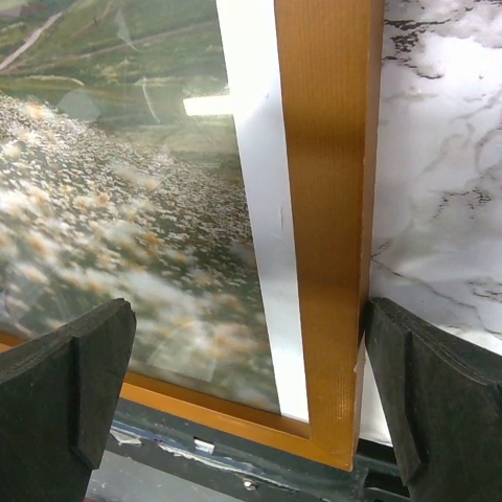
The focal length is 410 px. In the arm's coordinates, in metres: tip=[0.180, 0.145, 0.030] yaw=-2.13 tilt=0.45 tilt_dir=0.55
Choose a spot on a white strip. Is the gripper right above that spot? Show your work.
White strip: at (246, 21)
Going straight down, the gripper lands at: (260, 286)
Offset right in the picture ≈ -0.002 m
Offset up in the picture ≈ 0.091 m
Picture right, in the arm's axes = (cos(yaw), sin(yaw)) = (cos(-2.13), sin(-2.13)) = (-0.531, -0.848)
Picture up, in the arm's axes = (-sin(yaw), cos(yaw)) = (0.848, -0.531)
Move = offset right · picture right + offset up · picture up = -0.002 · (-0.531, -0.848) + 0.091 · (0.848, -0.531) = (0.078, -0.047) m
New position = tip + move = (0.180, 0.145) + (0.078, -0.047) = (0.258, 0.098) m
Length of the move = √(0.078² + (-0.047)²) = 0.091 m
Lined up (within 0.02 m)? 0.091 ≥ 0.02, so no
